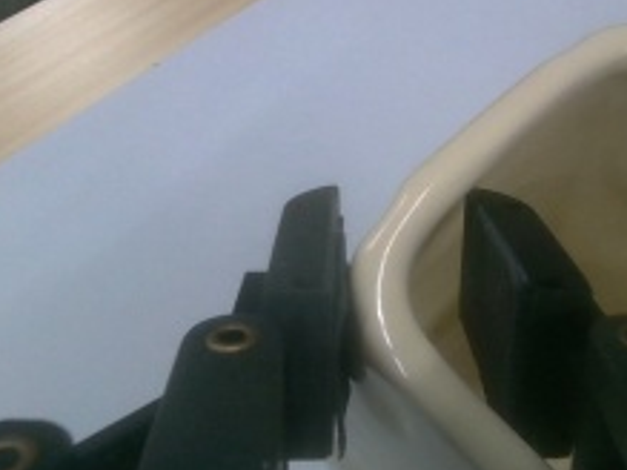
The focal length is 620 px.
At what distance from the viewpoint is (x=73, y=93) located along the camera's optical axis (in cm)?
32.4

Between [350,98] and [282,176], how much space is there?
0.182ft

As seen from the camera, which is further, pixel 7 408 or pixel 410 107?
pixel 410 107

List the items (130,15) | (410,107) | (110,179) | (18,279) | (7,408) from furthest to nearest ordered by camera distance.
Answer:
(130,15) > (410,107) > (110,179) > (18,279) > (7,408)

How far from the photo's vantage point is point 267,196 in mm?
271

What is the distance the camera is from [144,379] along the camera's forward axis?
23.2 cm

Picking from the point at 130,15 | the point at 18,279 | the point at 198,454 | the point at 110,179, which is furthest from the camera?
the point at 130,15

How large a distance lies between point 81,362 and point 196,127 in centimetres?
11.4

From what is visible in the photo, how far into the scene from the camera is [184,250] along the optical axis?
0.26 meters

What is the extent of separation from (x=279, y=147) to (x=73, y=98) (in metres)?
0.12

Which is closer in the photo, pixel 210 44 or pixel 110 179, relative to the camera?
pixel 110 179

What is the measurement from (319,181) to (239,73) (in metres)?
0.07

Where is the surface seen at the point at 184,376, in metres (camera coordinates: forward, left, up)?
(0.065, 0.013, -0.014)

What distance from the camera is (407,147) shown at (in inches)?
11.20

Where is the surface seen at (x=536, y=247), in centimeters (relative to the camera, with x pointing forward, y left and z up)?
(8.1, -3.0, -0.2)

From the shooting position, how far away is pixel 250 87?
300 mm

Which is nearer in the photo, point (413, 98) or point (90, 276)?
point (90, 276)

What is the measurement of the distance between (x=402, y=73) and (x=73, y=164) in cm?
16.1

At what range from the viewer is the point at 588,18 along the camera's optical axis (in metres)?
0.33

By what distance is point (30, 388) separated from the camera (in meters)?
0.23

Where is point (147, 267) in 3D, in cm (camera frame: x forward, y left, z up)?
(25.3, 6.6, -1.3)

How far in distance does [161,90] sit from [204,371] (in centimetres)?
25.4

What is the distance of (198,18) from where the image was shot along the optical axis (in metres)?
0.35
